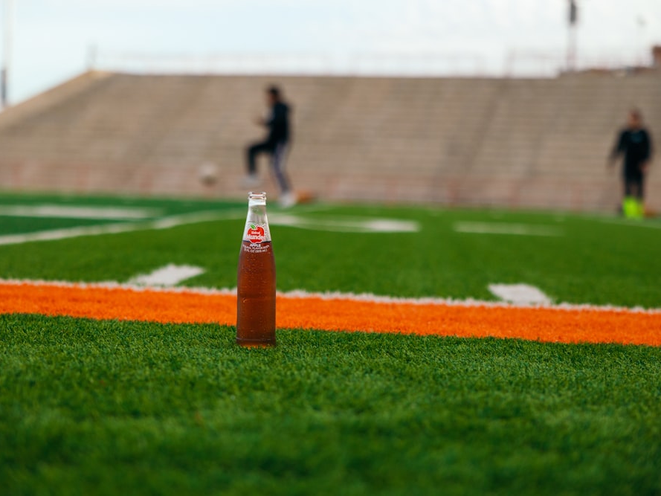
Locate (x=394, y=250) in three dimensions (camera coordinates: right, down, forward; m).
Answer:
(0.57, 0.03, 7.31)

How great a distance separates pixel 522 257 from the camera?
7103 mm

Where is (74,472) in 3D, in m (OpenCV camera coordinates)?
(-0.50, 0.44, 1.59)

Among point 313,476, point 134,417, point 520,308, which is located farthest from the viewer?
point 520,308

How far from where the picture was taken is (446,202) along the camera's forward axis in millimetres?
25092

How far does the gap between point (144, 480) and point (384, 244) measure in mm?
6500

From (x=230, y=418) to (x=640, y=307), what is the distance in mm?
3056

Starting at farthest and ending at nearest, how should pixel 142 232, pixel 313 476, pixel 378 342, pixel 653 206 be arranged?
pixel 653 206
pixel 142 232
pixel 378 342
pixel 313 476

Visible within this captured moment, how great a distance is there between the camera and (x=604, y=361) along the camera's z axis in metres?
2.83

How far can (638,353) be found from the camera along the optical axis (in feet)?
9.82

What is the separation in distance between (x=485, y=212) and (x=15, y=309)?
16046 mm

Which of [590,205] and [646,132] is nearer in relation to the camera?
[646,132]

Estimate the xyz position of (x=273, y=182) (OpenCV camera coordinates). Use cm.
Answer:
(-179, -208, 2603)

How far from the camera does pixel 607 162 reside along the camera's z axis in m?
25.6

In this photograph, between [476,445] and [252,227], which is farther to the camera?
[252,227]

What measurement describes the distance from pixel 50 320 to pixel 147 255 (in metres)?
2.82

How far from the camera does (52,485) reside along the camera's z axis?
4.99ft

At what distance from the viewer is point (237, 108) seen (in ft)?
106

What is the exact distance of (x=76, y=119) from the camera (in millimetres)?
32566

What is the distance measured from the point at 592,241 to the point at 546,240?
1.82ft

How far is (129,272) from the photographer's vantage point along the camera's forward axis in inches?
199

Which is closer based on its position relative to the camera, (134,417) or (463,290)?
(134,417)

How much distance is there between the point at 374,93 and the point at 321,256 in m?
27.0
